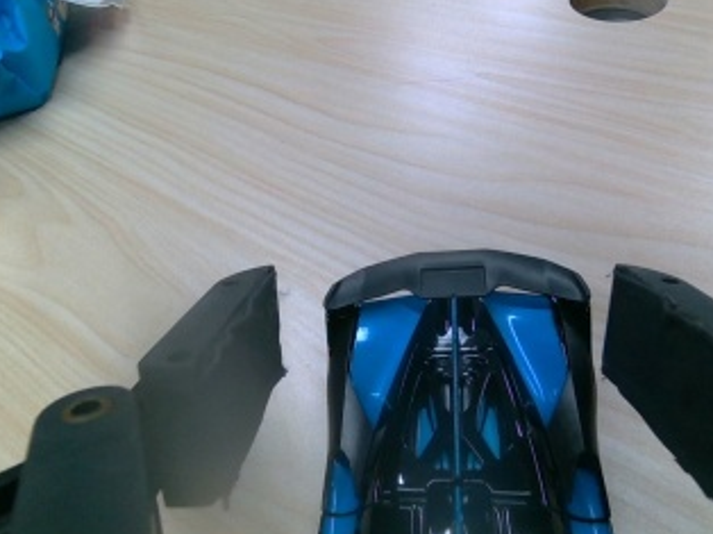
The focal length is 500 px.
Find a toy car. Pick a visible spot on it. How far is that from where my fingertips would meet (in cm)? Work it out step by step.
Where the fingertips would meet: pixel (437, 296), depth ≈ 11.2 cm
Toy car: pixel (464, 462), depth ≈ 10.4 cm
Forward = object depth - fingertip depth = 10.4 - 11.2 = -0.8 cm
Right of the fingertips ≈ 0.5 cm
Down from the fingertips ≈ 3.4 cm
Straight-line distance = sqrt(forward^2 + right^2 + down^2) = sqrt((-0.8)^2 + 0.5^2 + 3.4^2) = 3.5 cm
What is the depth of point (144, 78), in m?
0.282
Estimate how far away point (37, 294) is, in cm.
19.2
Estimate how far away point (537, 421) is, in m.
0.107
